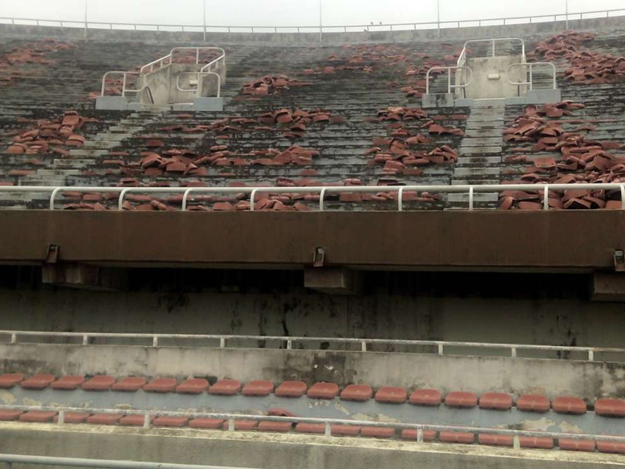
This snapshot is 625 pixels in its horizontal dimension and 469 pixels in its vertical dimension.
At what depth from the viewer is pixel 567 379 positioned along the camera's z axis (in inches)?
324

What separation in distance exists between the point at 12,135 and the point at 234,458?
12012mm

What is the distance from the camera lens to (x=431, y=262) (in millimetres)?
9143

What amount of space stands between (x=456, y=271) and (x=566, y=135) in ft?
17.8

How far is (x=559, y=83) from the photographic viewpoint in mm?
17835

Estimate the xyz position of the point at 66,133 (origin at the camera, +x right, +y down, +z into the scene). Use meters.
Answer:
(-5.91, -2.42, 16.27)

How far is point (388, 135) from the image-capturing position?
1511cm

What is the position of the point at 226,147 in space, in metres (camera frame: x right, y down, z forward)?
(-1.92, -1.94, 14.90)

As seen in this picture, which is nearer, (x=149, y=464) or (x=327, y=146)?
(x=149, y=464)

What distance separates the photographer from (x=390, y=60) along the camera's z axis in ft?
74.5

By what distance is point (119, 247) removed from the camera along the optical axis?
32.9 ft

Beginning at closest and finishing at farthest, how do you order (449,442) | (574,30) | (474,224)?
(449,442) < (474,224) < (574,30)

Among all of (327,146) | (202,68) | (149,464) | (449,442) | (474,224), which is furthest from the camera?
(202,68)

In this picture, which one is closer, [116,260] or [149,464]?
[149,464]

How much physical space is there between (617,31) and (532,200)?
16686 millimetres

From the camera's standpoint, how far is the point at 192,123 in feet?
55.2

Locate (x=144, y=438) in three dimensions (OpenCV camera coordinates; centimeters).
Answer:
(-184, 224, 737)

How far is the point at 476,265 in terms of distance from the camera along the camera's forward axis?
902 centimetres

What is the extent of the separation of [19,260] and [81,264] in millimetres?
921

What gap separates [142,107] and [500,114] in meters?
9.72

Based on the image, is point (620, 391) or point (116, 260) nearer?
point (620, 391)

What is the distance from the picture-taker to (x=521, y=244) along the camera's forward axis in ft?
28.9

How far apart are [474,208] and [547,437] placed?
455cm
